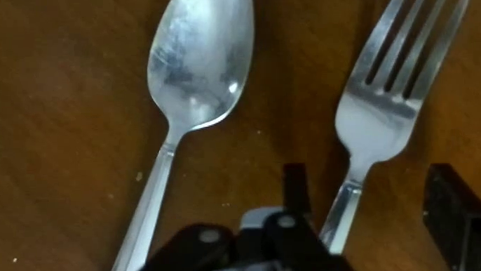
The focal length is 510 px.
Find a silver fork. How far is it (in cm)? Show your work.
Pixel: (381, 100)
Endpoints: (343, 93), (414, 125)
Size in the image = sqrt((414 - 343)^2 + (125 - 93)^2) = 78 px
True size ≈ 2.7 cm
Distance = focal length * true size / size in the image = 510 * 2.7 / 78 = 17.7 cm
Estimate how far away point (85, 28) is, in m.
0.180
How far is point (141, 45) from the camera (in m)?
0.180
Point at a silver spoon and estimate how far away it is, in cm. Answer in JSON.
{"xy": [201, 51], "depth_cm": 16.8}
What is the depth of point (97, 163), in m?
0.182
